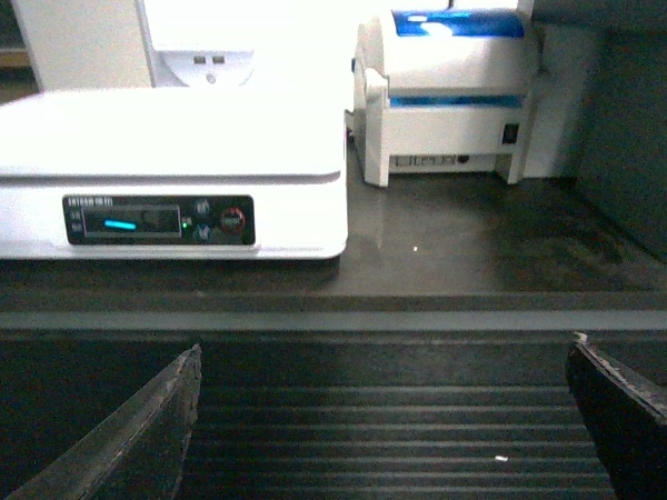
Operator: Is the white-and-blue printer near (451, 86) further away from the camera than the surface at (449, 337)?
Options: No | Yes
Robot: Yes
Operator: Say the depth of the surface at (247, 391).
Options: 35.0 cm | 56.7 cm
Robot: 35.0 cm
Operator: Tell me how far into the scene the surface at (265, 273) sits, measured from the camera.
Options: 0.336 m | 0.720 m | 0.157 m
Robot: 0.336 m
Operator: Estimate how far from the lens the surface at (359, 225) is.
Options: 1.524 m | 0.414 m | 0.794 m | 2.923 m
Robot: 0.414 m
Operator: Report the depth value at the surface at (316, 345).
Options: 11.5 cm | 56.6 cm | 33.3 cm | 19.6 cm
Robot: 33.3 cm
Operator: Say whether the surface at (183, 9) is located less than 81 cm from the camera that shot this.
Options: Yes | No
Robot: Yes
